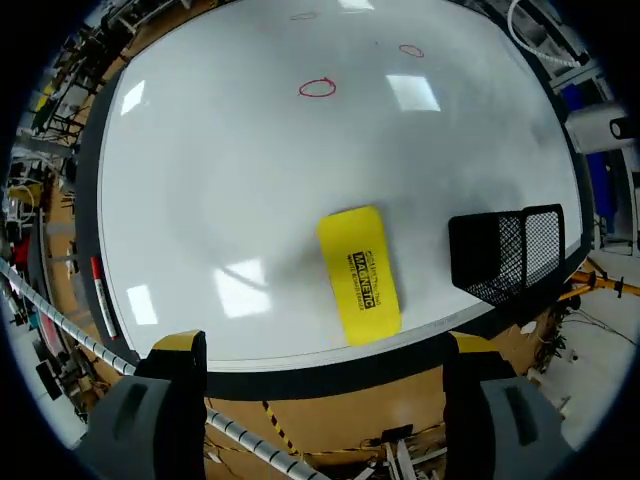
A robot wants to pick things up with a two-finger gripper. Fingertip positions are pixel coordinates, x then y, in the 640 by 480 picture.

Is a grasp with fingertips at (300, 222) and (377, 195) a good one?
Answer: No

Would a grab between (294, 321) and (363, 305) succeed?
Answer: No

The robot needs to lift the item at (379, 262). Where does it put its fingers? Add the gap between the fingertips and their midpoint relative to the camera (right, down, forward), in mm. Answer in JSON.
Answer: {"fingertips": [[319, 287], [397, 265]], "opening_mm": 70, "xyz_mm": [29, 28, 178]}

